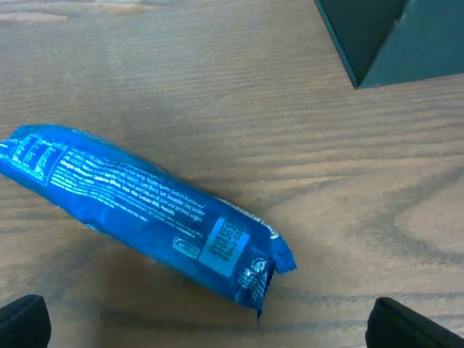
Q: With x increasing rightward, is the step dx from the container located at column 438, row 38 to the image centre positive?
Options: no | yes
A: no
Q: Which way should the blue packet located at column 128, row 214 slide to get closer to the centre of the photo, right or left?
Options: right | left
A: right
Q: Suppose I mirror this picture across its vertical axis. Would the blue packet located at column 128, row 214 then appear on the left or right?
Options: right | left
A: right
